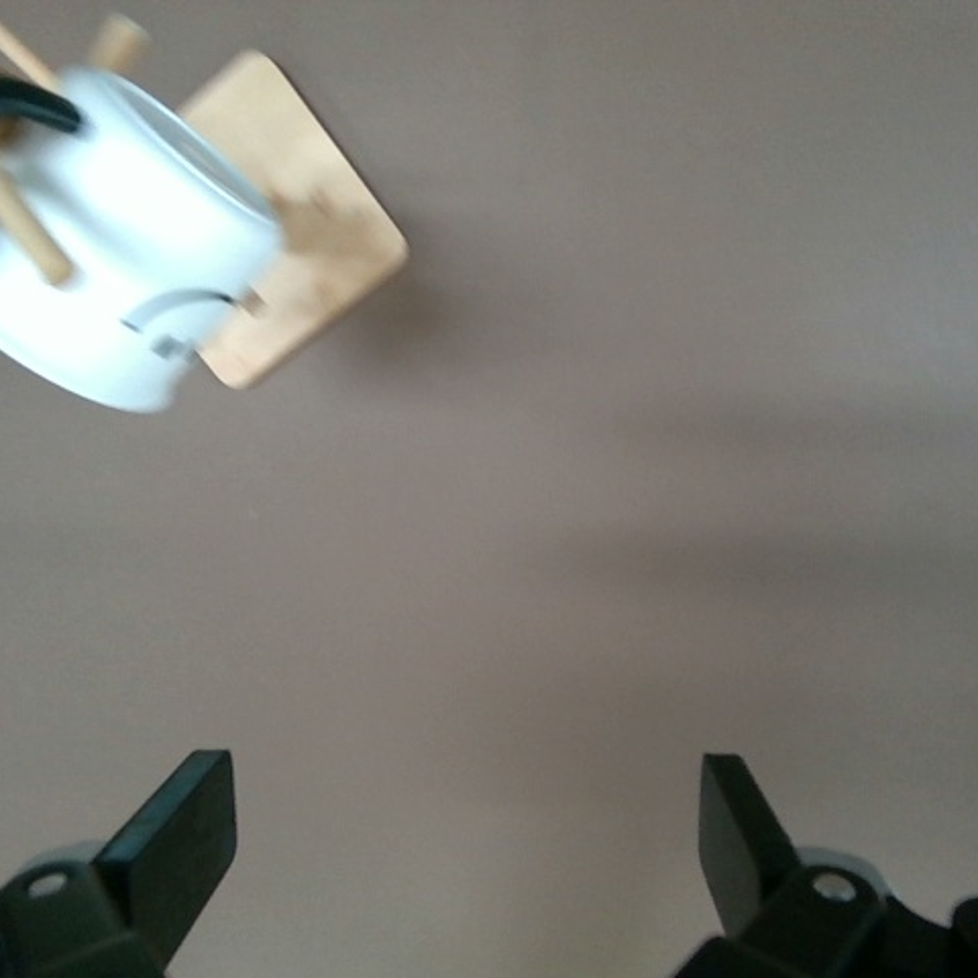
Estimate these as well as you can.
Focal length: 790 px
Which vertical line of a 3x3 composition grid lies closer to the white cup: right or left? Answer in JSON.

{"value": "left"}

If someone looks at this photo as it is, which side, left or right, should they search for the white cup? Answer in JSON.

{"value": "left"}

